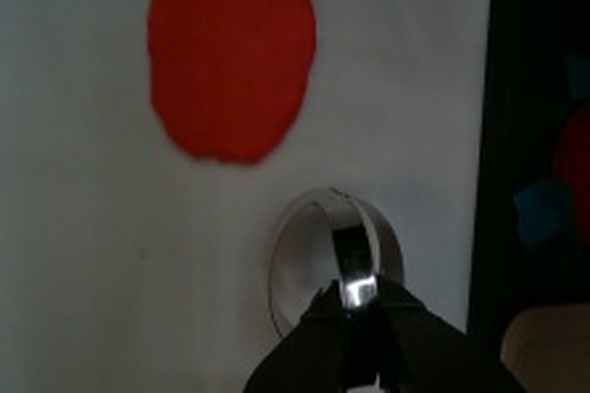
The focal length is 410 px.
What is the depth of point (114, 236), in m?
0.206
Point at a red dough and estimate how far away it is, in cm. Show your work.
Location: (233, 51)
Endpoints: (148, 52), (314, 52)
Apparent span = 314 - 148 = 166 px
Real span ~ 8.0 cm
Distance = focal length * real span / apparent span = 410 * 8.0 / 166 = 19.8 cm
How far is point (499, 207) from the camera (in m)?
0.222
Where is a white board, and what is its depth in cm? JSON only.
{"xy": [106, 309], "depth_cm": 21.0}
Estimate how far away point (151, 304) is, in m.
0.212
